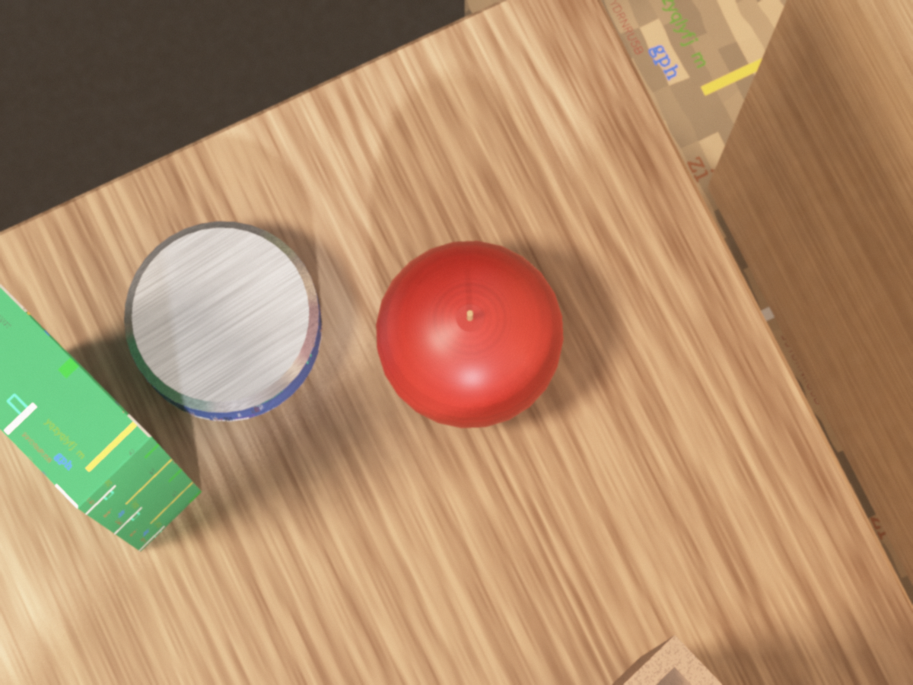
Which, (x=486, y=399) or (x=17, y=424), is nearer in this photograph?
(x=17, y=424)

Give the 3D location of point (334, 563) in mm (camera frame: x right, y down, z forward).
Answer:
(-54, 97, 1047)

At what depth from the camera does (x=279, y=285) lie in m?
1.034

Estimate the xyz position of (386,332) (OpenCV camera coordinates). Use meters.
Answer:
(-0.030, -0.004, 1.008)

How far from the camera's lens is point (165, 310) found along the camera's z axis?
3.386 feet

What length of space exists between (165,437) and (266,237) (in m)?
0.101

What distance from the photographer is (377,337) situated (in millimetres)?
1020

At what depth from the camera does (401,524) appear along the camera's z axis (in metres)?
1.050

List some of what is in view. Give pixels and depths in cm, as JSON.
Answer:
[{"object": "box", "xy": [84, 434], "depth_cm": 87.9}]

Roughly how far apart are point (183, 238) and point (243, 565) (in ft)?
0.480

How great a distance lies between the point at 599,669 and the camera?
3.409ft

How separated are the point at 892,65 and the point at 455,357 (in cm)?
38.4

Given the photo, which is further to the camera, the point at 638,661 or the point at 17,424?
the point at 638,661

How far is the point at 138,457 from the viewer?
2.918 feet

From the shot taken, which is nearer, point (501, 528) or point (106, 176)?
point (501, 528)

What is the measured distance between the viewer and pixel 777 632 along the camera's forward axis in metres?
1.042

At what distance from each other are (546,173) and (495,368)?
0.412ft

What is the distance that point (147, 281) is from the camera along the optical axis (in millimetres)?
1034
